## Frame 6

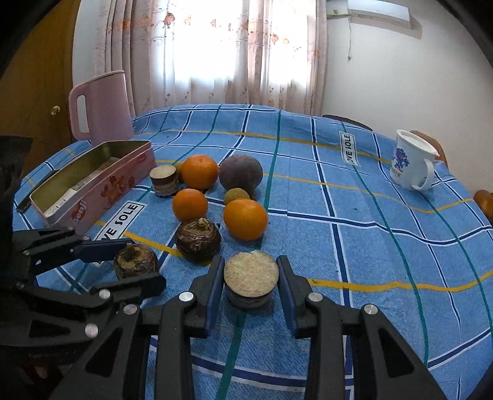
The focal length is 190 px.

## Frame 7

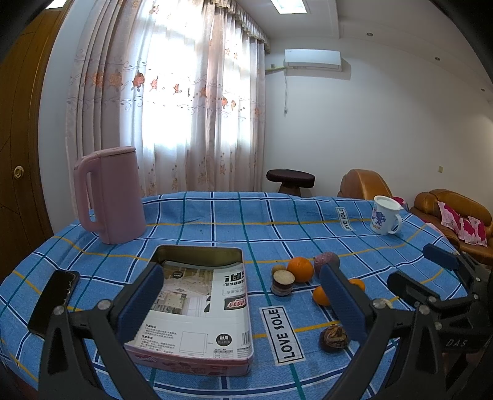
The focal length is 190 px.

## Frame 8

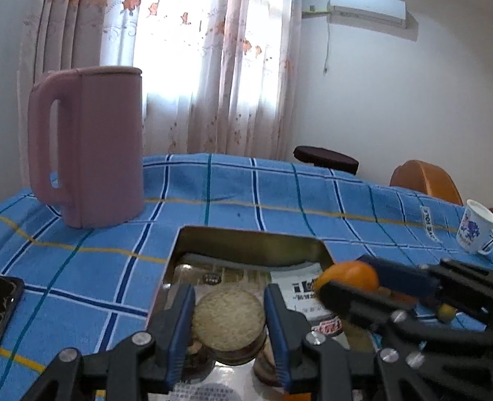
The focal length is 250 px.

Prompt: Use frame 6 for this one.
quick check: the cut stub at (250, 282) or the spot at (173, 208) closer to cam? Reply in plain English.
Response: It's the cut stub at (250, 282).

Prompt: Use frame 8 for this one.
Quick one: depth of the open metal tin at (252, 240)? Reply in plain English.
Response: It's about 25.6 centimeters away.

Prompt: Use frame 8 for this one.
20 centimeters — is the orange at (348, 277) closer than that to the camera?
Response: yes

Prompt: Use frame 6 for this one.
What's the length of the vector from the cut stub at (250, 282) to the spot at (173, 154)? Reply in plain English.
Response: Around 29.8 centimeters, point to point.

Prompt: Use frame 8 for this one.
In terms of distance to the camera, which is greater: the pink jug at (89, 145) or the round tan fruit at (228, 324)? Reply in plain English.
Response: The pink jug is more distant.

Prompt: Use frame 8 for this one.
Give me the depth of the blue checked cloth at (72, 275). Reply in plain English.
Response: Around 20.0 centimeters.

